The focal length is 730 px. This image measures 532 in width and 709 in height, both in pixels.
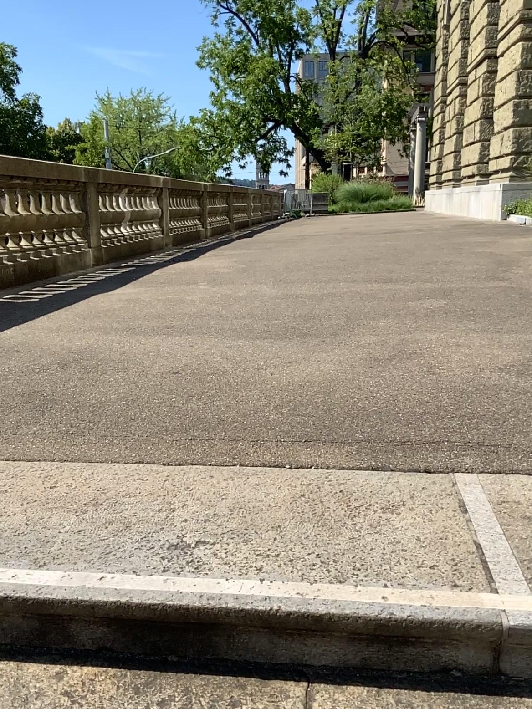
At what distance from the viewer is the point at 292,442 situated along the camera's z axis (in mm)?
2011

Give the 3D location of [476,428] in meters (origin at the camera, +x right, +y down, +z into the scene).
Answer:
(0.61, 0.22, 2.14)

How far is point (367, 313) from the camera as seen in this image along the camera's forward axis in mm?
4193

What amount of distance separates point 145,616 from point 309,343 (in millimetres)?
2219

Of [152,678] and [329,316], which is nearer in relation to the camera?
[152,678]

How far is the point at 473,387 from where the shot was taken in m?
2.59

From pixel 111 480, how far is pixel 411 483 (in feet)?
2.42

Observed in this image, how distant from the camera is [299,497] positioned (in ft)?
5.53

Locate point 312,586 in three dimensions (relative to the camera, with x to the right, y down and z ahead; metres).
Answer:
(0.08, 0.41, 1.30)

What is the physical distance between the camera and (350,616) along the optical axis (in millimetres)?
1251

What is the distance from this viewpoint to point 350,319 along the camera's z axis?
402 centimetres

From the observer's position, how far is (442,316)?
13.0 ft

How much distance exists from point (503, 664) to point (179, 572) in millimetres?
594

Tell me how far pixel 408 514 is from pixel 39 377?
175 cm

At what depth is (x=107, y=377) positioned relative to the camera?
283 cm

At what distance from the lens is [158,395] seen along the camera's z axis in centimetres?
256

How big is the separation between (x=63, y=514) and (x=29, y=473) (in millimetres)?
291

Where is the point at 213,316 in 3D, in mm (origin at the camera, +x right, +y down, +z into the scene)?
(-312, -228, 4316)

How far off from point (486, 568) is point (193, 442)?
0.91 m
